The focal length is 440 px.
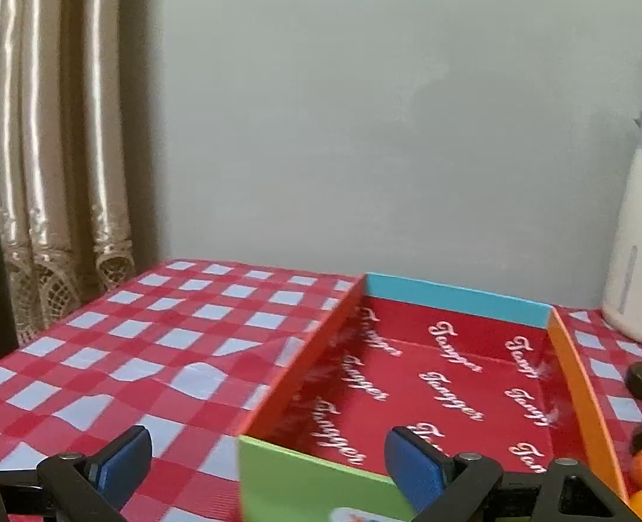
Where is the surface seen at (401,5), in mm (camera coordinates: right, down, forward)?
(112, -335, 500)

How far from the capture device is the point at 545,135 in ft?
1.634

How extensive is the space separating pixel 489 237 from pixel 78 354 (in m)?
0.492

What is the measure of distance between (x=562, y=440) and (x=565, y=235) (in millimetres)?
369

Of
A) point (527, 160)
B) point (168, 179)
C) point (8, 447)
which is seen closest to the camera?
point (8, 447)

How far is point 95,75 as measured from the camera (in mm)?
523

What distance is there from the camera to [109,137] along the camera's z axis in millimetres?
557

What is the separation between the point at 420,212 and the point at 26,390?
48.5cm

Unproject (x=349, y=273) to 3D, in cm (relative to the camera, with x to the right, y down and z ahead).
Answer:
(4.0, 1.7, 60.5)

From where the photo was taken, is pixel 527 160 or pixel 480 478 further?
pixel 527 160

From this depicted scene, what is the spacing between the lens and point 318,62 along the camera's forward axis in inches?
21.41

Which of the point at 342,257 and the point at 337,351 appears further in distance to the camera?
the point at 342,257

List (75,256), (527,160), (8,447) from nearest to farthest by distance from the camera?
(8,447)
(527,160)
(75,256)

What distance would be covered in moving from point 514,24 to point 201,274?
0.521m

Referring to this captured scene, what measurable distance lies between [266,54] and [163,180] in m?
0.246

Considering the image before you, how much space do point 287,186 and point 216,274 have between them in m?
0.157

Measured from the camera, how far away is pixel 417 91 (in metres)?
0.526

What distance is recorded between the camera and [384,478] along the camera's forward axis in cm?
14.1

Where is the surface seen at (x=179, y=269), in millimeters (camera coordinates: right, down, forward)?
(-182, 8, 551)

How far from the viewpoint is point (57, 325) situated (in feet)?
1.226

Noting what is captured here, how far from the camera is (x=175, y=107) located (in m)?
0.602

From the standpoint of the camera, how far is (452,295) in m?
0.356
